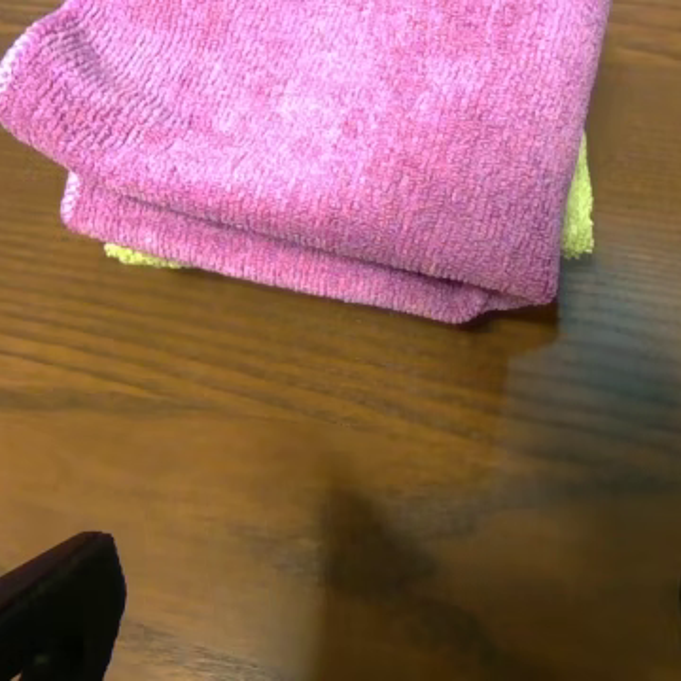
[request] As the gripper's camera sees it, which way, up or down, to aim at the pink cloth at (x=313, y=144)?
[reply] Up.
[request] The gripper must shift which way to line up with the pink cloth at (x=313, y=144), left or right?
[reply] Left.
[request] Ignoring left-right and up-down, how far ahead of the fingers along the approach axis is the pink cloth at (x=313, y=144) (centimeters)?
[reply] About 8.5 cm.
